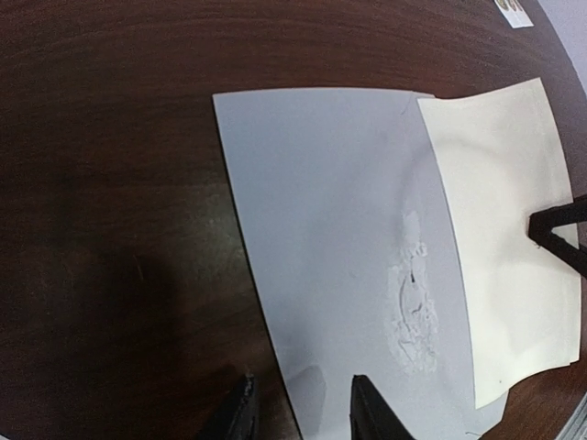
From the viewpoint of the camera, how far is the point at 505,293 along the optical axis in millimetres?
160

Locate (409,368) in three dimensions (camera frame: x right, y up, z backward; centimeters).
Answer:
(5.2, -6.7, -13.1)

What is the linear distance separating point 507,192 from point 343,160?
108 millimetres

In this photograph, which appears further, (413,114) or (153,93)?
(413,114)

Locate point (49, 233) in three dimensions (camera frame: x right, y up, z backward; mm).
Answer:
(-91, -1, -86)

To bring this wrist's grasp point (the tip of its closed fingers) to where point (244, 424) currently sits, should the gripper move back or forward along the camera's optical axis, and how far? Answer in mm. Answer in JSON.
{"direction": "back", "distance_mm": 20}

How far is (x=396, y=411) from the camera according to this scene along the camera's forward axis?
0.413ft

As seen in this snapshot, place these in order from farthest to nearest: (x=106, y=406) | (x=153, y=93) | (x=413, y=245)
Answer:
(x=413, y=245) → (x=153, y=93) → (x=106, y=406)

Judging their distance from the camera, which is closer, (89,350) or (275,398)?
(89,350)

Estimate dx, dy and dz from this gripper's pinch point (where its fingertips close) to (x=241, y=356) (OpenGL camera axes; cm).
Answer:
(-2.3, 0.6, -1.3)

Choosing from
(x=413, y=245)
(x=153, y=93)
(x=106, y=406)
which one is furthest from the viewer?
(x=413, y=245)

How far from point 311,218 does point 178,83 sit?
0.258 ft

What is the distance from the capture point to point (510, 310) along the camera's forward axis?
0.160m

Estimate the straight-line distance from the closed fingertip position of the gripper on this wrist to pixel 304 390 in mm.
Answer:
22

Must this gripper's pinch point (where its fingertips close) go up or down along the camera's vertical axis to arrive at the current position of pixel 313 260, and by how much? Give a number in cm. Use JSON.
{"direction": "up", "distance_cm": 4.1}

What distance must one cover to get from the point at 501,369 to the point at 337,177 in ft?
0.533

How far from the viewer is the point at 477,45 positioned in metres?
0.200

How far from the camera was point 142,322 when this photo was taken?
95 mm

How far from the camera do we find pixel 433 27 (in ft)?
0.588

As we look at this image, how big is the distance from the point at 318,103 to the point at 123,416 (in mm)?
153

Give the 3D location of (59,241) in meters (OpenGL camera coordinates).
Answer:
(-0.087, -0.004, -0.087)

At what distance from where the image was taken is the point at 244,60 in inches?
4.81

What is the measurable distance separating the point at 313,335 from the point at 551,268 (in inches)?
6.34

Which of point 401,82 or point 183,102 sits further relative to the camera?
point 401,82

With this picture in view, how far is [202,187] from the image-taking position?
0.109 metres

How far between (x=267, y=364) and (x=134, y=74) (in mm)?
128

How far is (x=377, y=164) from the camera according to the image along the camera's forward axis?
0.139 m
